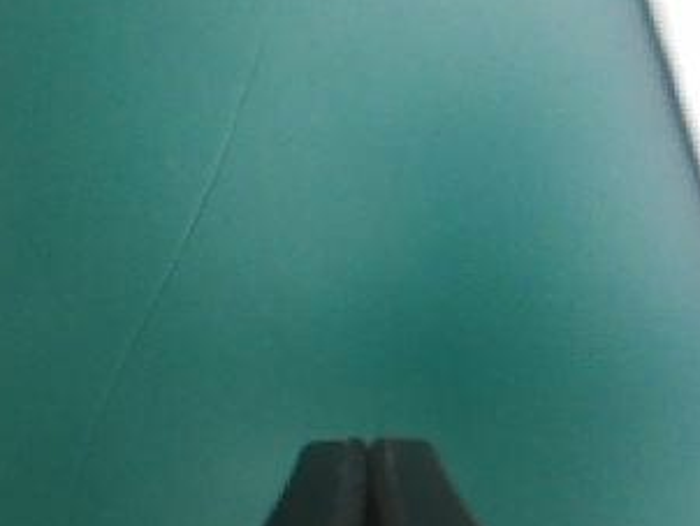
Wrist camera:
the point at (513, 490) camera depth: 182 mm
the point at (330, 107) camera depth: 176 mm
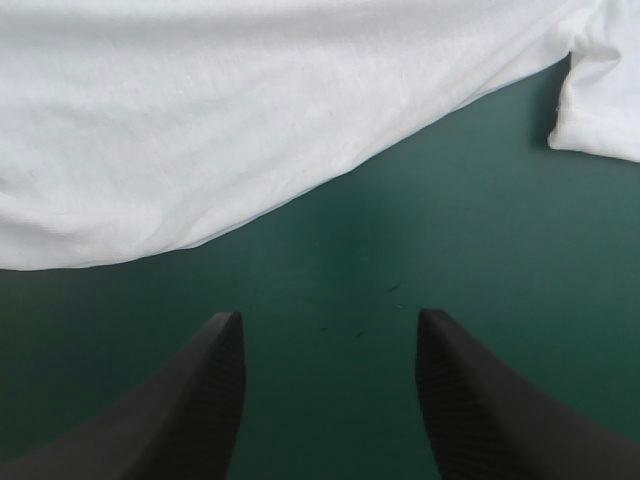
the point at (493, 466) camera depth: 73 mm
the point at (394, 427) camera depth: 267 mm
